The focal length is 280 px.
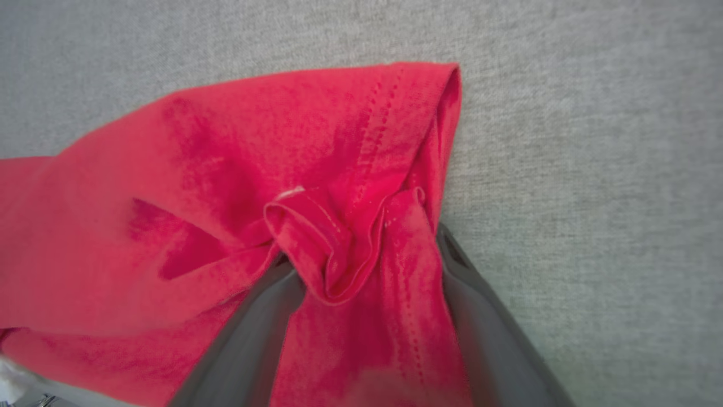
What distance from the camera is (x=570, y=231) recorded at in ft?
0.268

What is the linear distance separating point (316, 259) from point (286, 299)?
14mm

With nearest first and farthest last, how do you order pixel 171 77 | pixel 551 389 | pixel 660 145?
pixel 551 389 < pixel 660 145 < pixel 171 77

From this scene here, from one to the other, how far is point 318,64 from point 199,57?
56mm

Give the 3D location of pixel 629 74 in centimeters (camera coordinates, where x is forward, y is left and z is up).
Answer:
(7.3, -7.5, 3.6)

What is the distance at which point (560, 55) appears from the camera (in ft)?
0.255

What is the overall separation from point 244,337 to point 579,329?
0.098m

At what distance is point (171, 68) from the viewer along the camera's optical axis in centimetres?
11.8

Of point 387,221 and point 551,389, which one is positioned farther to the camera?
point 387,221

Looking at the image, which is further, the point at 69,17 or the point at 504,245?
the point at 69,17

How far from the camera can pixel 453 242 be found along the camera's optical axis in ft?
0.284

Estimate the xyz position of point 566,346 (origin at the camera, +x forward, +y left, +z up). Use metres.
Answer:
(0.086, -0.066, -0.046)

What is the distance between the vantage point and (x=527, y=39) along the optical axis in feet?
0.262

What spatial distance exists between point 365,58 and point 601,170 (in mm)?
80

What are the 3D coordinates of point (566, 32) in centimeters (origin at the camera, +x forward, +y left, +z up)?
(7.7, -5.9, 4.9)

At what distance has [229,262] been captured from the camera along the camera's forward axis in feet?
0.338

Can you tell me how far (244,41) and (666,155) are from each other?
14.4 centimetres

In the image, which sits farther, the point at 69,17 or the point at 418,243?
the point at 69,17

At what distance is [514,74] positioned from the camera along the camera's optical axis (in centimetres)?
8.2

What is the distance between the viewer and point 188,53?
0.377ft

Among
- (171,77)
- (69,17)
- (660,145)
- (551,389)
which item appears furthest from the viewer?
(69,17)

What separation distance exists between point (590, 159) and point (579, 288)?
1.54 inches

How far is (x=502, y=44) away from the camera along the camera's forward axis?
0.082 metres
